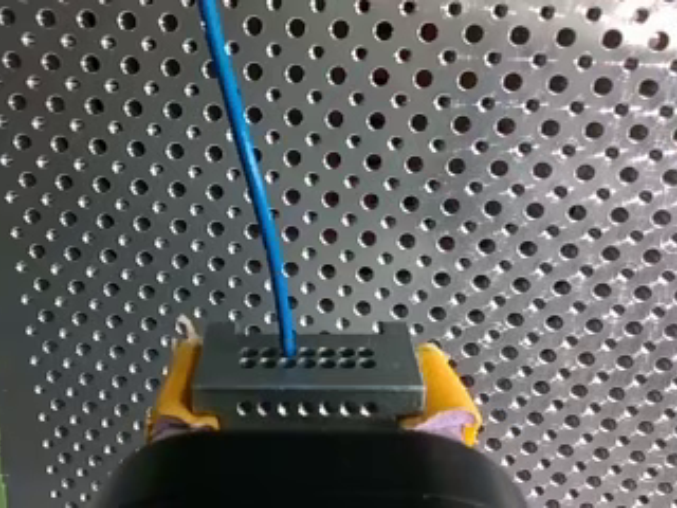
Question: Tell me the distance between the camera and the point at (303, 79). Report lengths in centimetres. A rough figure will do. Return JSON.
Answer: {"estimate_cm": 30}

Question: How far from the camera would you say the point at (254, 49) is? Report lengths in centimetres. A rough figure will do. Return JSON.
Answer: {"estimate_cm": 30}

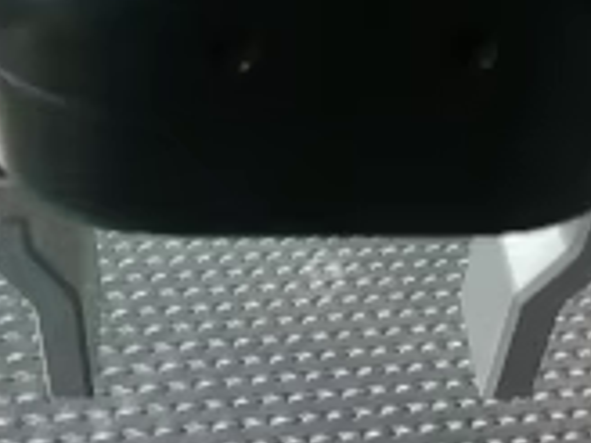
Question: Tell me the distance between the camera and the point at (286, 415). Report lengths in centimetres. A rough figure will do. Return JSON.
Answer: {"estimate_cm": 50}

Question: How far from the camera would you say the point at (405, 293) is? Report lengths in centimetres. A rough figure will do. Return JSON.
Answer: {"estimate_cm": 61}

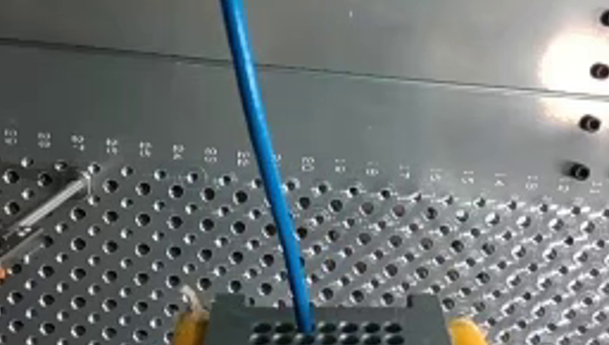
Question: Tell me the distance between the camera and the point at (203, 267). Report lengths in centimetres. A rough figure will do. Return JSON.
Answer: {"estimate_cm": 46}

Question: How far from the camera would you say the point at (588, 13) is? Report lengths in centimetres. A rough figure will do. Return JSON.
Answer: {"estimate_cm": 42}

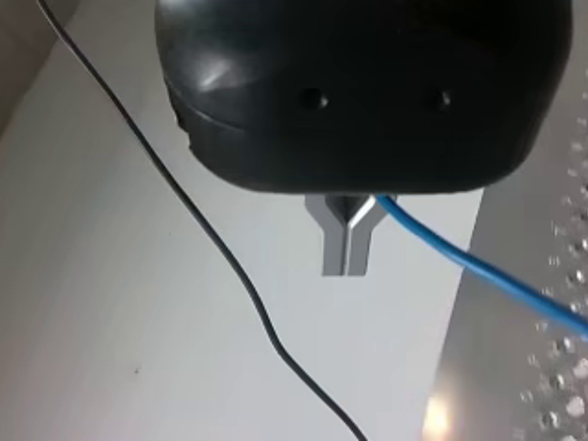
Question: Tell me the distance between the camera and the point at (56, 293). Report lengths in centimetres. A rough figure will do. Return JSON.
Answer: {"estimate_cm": 53}

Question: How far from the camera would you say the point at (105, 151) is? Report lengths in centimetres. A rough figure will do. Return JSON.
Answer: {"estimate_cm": 62}

